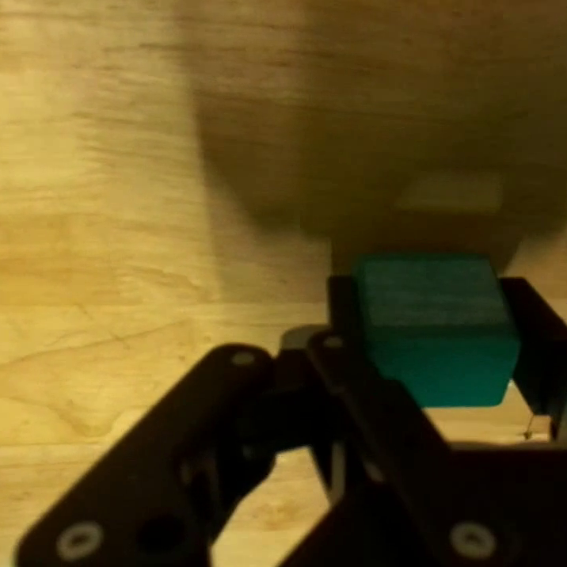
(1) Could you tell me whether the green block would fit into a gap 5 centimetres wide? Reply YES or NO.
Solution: YES
